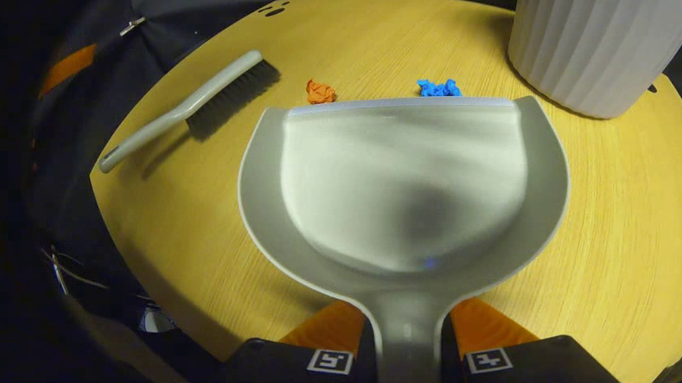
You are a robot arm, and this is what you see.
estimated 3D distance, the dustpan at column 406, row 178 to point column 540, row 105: 0.111 meters.
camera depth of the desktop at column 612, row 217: 0.122 meters.
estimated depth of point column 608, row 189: 0.132 meters.
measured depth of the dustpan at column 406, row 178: 0.167 meters.
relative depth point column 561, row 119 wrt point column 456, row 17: -0.119 meters.
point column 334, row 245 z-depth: 0.170 meters.
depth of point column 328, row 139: 0.189 meters.
